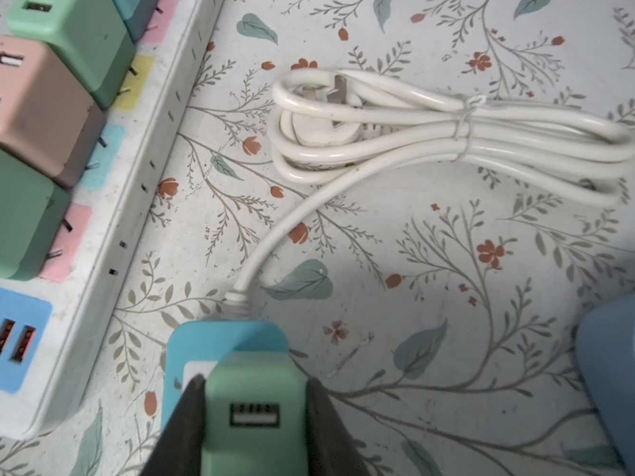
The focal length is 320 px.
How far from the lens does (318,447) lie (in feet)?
0.240

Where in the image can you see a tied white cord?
[450,137]

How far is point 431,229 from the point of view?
18.3 centimetres

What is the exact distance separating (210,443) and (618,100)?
268 millimetres

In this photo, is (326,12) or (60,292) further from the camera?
(326,12)

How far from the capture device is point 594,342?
164mm

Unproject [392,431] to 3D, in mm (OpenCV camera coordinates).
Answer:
(31, 79, 157)

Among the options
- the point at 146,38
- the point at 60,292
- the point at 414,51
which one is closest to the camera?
the point at 60,292

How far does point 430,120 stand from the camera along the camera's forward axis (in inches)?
6.60

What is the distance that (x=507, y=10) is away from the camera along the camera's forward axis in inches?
8.95

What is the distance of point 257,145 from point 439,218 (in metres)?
0.106

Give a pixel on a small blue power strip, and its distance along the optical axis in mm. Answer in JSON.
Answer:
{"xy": [212, 337], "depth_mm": 126}

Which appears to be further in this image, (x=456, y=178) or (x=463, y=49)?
(x=463, y=49)

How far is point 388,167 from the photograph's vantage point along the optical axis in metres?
0.163

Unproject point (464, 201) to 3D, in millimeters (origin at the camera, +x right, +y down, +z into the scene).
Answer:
(76, -20, 189)

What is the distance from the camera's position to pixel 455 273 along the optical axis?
7.02 inches

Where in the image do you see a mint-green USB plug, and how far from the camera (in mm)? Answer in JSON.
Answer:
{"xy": [255, 424], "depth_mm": 81}

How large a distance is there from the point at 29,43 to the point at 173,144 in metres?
0.083

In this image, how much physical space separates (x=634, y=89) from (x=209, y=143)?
0.816ft

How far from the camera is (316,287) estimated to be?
6.60 inches
